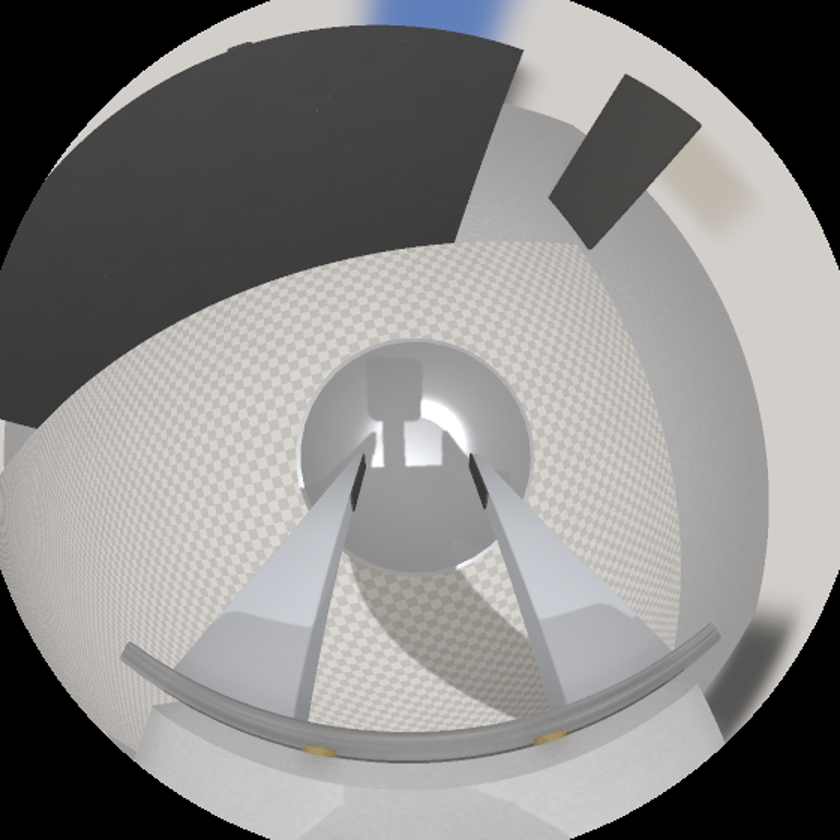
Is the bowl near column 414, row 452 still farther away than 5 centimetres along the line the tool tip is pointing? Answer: yep
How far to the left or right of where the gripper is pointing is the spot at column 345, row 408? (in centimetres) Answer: left 4.8 centimetres
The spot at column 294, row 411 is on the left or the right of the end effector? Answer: left
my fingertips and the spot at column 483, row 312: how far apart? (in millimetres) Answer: 177 millimetres
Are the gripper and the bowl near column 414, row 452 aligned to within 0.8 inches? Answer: nope
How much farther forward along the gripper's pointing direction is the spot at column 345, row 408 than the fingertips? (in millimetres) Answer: 72 millimetres
